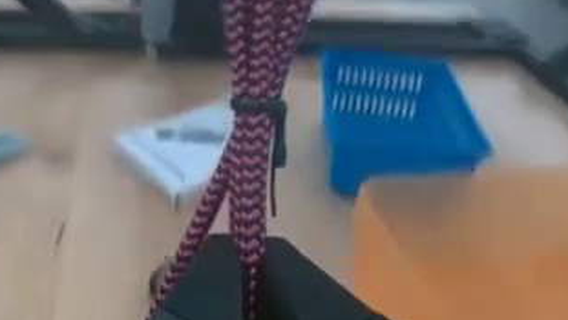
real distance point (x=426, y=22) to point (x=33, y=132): 47.8 centimeters
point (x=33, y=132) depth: 46.4 centimeters
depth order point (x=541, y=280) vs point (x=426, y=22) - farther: point (x=426, y=22)
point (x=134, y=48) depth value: 60.8 centimeters
